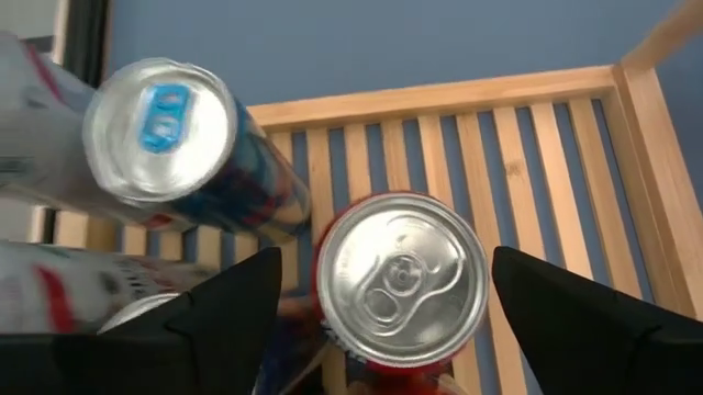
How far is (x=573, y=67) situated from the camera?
0.935 feet

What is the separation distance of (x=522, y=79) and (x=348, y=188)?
0.475ft

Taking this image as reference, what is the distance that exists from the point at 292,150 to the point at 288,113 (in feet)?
0.089

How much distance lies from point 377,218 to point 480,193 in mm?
144

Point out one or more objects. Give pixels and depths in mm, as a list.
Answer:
- red can (401, 279): 129 mm
- blue-tabbed can (165, 131): 117 mm

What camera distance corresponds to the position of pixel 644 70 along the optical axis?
0.769ft

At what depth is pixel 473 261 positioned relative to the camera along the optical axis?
12.9 centimetres

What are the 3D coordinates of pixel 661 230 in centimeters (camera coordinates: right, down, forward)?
(19.9, 1.9, 22.8)

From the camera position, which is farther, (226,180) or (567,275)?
(226,180)

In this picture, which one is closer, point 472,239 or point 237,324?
point 237,324

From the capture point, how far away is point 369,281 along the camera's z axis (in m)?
0.129

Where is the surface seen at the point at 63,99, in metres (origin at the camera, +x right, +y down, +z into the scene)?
(-0.097, -0.034, 0.118)

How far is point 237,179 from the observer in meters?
0.129

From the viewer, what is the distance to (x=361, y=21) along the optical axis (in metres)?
0.309

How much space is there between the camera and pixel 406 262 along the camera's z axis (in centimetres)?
13.0

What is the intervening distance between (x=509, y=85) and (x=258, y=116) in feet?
0.587

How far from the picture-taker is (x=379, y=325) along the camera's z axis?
0.410 ft

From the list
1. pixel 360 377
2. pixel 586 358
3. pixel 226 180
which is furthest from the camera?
pixel 360 377
